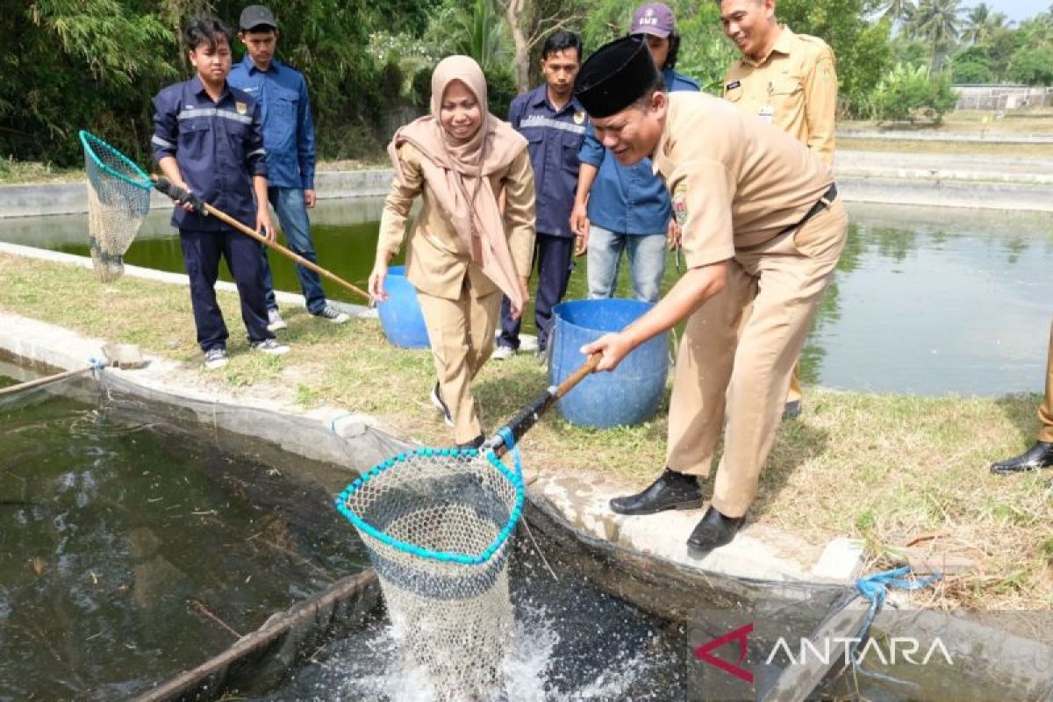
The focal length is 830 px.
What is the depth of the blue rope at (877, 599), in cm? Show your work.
Edge pixels: (852, 658), (939, 573)
True size ≈ 35.4 cm
Size in pixels = √((939 - 852)² + (658 - 573)²) = 122 px
Distance = focal length × true size / size in pixels = 830 × 35.4 / 122 = 240.8 cm
